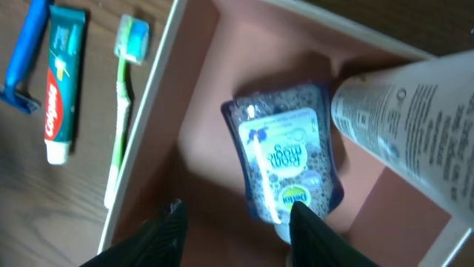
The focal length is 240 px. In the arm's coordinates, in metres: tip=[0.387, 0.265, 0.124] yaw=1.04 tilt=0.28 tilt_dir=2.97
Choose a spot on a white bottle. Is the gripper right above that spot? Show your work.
White bottle: pixel (415, 127)
Where the gripper would land: (247, 159)
Gap right in the picture ≈ 0.066 m
Gap up in the picture ≈ 0.038 m
Picture right, in the arm's axes = (cos(yaw), sin(yaw)) = (cos(1.04), sin(1.04)) = (0.506, 0.862)
Picture up, in the arm's axes = (-sin(yaw), cos(yaw)) = (-0.862, 0.506)
Move = gap right * picture right + gap up * picture up = 0.066 * (0.506, 0.862) + 0.038 * (-0.862, 0.506) = (0.001, 0.076) m
Goal = tip + move = (0.387, 0.265) + (0.001, 0.076) = (0.388, 0.341) m
Distance to move = sqrt(0.001^2 + 0.076^2) = 0.076 m
Lined up (within 0.02 m)? 0.076 >= 0.02, so no
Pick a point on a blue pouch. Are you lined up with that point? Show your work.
Blue pouch: pixel (285, 160)
Where the gripper would land: (247, 159)
Gap right in the picture ≈ 0.028 m
Gap up in the picture ≈ 0.001 m
Picture right, in the arm's axes = (cos(yaw), sin(yaw)) = (cos(1.04), sin(1.04)) = (0.506, 0.862)
Picture up, in the arm's axes = (-sin(yaw), cos(yaw)) = (-0.862, 0.506)
Move = gap right * picture right + gap up * picture up = 0.028 * (0.506, 0.862) + 0.001 * (-0.862, 0.506) = (0.013, 0.025) m
Goal = tip + move = (0.387, 0.265) + (0.013, 0.025) = (0.400, 0.290) m
Distance to move = sqrt(0.013^2 + 0.025^2) = 0.028 m
Lined up (within 0.02 m)? 0.028 >= 0.02, so no
